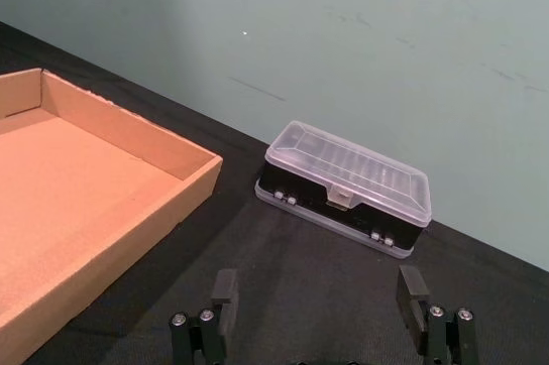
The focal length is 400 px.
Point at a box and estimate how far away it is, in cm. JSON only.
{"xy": [363, 196], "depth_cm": 34.4}
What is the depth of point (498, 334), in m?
0.317
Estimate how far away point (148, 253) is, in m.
0.272
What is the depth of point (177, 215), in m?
0.291
